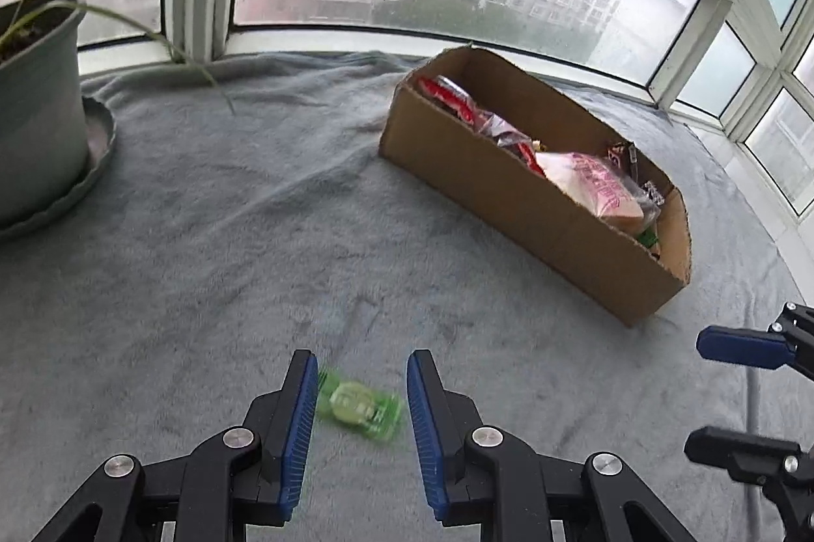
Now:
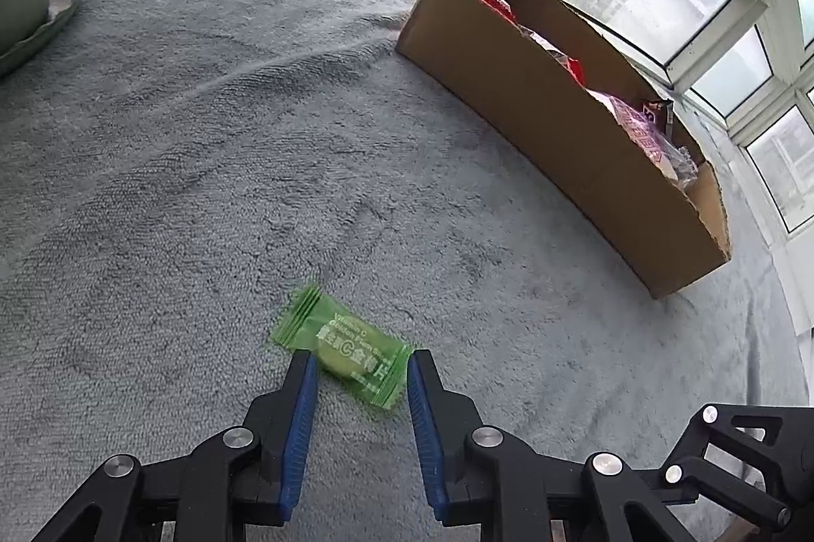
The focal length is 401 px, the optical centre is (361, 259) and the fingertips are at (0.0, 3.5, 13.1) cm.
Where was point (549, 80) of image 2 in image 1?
[501, 167]
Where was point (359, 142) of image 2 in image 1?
[354, 247]
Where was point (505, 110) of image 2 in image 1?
[472, 194]
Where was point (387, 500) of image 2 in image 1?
[389, 507]
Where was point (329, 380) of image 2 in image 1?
[340, 428]
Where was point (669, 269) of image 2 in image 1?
[635, 301]
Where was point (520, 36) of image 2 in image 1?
[472, 135]
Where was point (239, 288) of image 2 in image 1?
[277, 369]
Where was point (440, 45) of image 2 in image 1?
[412, 147]
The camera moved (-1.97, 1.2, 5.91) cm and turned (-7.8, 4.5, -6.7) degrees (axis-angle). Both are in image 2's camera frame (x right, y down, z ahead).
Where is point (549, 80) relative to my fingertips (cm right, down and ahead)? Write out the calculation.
Match in image 1: (501, 167)
Lens distortion: too large to triangulate
Depth ≈ 17.8 cm
Right of the camera ≈ 9.8 cm
Down from the camera ≈ -9.4 cm
Offset = (right, down, depth) - fingertips = (9.8, -9.4, 17.8) - (0.0, 3.5, 13.1) = (9.8, -12.9, 4.7) cm
Between the fingers? no
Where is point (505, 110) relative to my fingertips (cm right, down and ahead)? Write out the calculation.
Match in image 1: (472, 194)
Lens distortion: too large to triangulate
Depth ≈ 21.0 cm
Right of the camera ≈ 8.3 cm
Down from the camera ≈ -8.6 cm
Offset = (right, down, depth) - fingertips = (8.3, -8.6, 21.0) - (0.0, 3.5, 13.1) = (8.3, -12.1, 7.9) cm
Between the fingers? no
